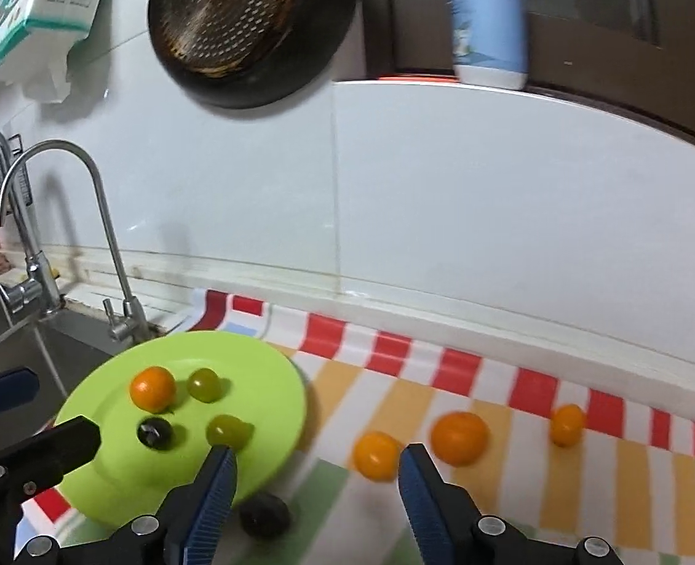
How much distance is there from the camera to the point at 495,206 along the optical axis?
0.945ft

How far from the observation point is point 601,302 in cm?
27.6

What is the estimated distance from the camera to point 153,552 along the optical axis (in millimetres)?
57

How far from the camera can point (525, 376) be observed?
307 mm

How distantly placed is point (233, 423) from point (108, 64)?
0.47m

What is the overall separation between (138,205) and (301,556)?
18.01 inches

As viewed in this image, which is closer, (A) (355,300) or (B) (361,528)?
(B) (361,528)

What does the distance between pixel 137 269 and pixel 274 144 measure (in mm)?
289

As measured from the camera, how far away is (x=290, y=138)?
33.2 cm

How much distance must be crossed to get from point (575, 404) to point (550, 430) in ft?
0.10

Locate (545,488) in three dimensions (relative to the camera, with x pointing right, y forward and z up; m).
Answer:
(0.147, 0.215, -0.138)

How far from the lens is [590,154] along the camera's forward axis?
237 mm

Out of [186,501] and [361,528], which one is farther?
[361,528]

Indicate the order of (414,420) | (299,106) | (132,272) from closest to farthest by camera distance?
(414,420) < (299,106) < (132,272)

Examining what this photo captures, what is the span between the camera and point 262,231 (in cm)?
39.0

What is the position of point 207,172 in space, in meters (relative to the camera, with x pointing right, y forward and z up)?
(-0.148, 0.384, 0.125)

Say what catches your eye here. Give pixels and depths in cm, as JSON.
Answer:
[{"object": "striped cloth", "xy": [542, 502], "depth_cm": 20.4}, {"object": "sink", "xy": [5, 346], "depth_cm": 41.7}]

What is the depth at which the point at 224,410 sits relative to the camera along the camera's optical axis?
11.14 inches
